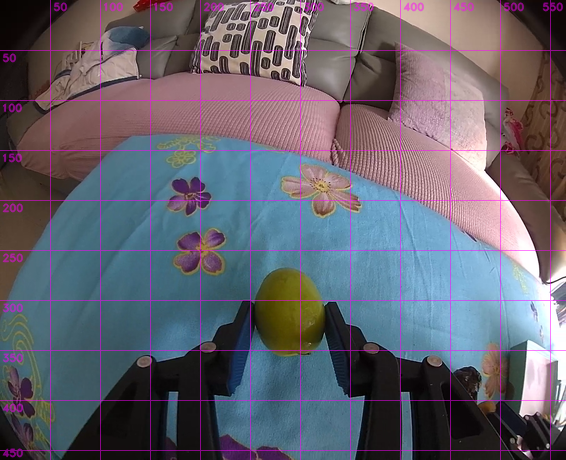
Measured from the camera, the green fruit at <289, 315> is 10 centimeters away.
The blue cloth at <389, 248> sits 20 centimeters from the camera.
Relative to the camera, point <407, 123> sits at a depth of 48 centimeters.
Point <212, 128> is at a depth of 30 centimeters.
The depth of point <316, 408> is 11 centimeters.
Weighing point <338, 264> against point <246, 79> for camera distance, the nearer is point <338, 264>.
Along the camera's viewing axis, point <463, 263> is 21 centimeters out.
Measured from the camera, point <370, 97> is 60 centimeters away.
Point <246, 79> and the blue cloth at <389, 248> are 58 centimeters apart.
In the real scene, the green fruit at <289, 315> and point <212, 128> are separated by 32 centimeters, point to point.
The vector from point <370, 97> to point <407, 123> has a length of 22 centimeters.
